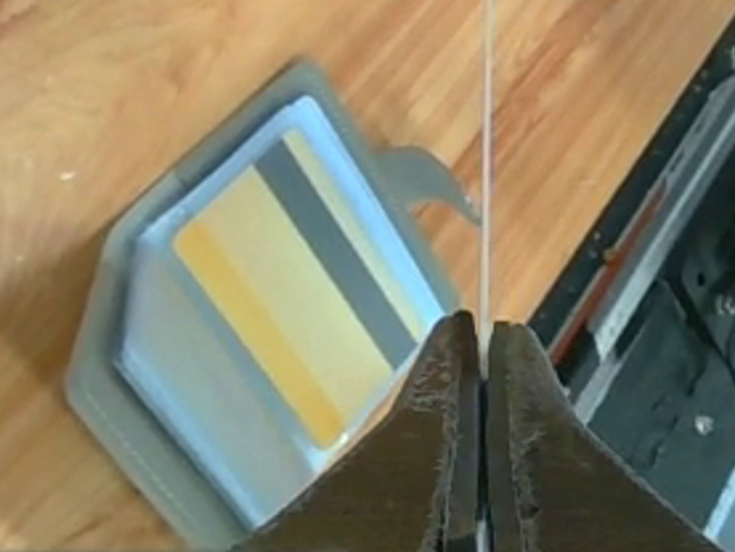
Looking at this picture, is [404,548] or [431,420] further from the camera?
[431,420]

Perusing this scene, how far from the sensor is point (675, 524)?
83 mm

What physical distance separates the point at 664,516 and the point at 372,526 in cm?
2.2

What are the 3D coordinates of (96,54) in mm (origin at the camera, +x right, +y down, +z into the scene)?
(-72, -60, 317)

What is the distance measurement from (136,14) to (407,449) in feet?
0.820

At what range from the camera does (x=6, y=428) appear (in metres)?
0.307

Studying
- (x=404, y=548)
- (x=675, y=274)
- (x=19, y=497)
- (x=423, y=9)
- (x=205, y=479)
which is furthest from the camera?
(x=675, y=274)

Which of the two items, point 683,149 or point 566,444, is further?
point 683,149

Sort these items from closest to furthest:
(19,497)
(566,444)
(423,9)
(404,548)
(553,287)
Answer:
(404,548), (566,444), (19,497), (423,9), (553,287)

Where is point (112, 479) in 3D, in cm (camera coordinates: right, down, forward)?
(-6.8, 5.5, 32.7)

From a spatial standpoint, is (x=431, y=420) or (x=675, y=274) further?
(x=675, y=274)

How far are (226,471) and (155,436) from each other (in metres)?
0.022

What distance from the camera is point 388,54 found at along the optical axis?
38.4cm

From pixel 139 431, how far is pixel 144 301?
3.6 cm

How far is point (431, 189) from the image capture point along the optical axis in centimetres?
37.4

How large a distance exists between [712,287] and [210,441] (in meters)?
0.291

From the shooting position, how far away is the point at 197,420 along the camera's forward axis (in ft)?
0.922

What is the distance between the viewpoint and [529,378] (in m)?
0.117

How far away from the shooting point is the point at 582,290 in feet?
1.496

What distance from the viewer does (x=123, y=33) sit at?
12.66 inches

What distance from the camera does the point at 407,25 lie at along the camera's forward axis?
1.272 feet

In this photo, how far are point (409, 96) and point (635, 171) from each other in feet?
0.432

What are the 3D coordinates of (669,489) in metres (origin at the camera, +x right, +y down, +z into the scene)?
(0.131, 0.092, 0.489)
